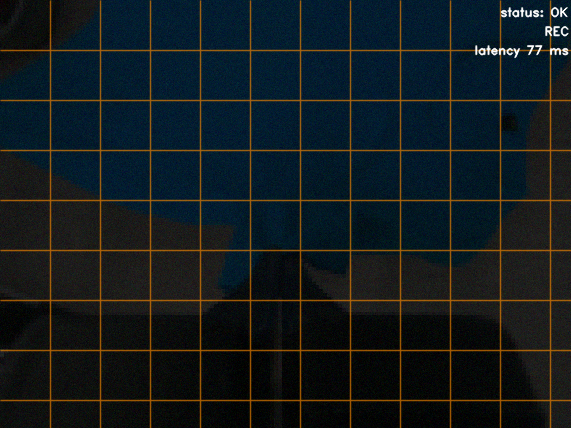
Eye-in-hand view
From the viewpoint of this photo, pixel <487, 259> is 33.6 centimeters away.
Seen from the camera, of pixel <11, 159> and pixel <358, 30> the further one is pixel <11, 159>.
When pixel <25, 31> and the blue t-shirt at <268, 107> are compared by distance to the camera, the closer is the blue t-shirt at <268, 107>.
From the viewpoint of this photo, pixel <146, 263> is 47.0 centimeters away.
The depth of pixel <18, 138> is 54.0 centimeters.
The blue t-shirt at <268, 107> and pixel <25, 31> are 42.5 centimeters apart.
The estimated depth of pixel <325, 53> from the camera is 40.7 centimeters.
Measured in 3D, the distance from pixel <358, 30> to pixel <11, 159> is 58.6 centimeters.
